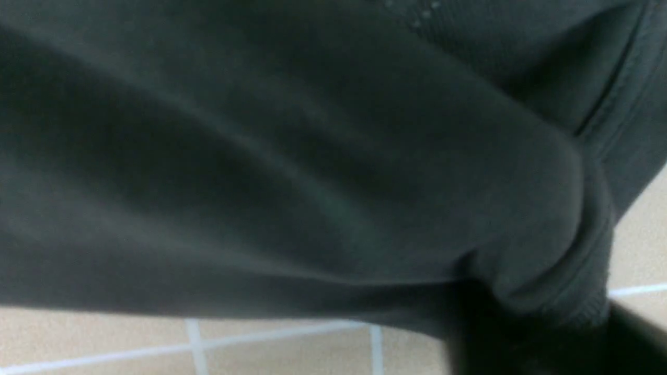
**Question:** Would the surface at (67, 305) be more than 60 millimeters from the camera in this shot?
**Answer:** Yes

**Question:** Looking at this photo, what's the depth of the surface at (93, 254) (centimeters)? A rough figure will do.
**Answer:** Around 11 centimeters.

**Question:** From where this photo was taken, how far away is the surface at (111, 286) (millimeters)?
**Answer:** I'd say 112 millimeters.

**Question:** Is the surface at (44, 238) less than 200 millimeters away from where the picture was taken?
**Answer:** Yes

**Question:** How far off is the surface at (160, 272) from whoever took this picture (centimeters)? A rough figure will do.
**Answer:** I'd estimate 11 centimeters.

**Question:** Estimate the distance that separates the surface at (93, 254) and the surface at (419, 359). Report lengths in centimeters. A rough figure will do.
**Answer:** About 9 centimeters.

